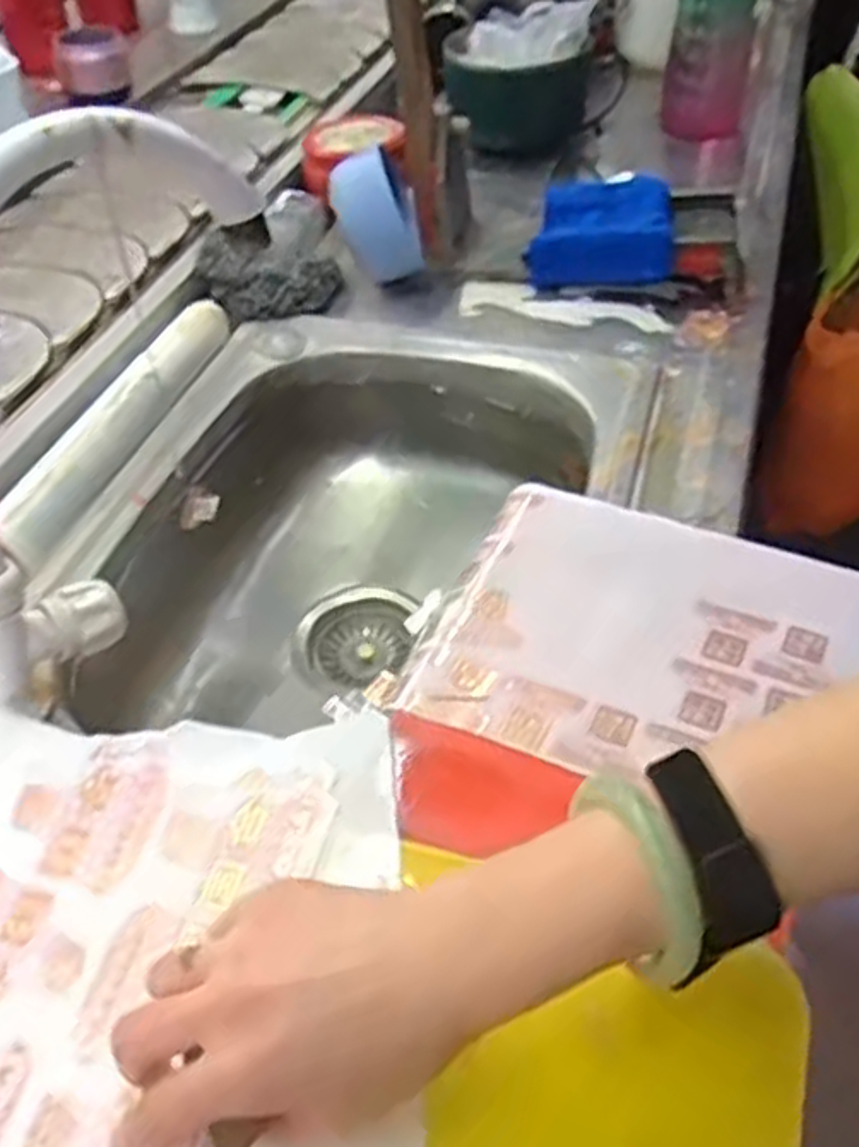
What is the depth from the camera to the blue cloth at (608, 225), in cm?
90.6
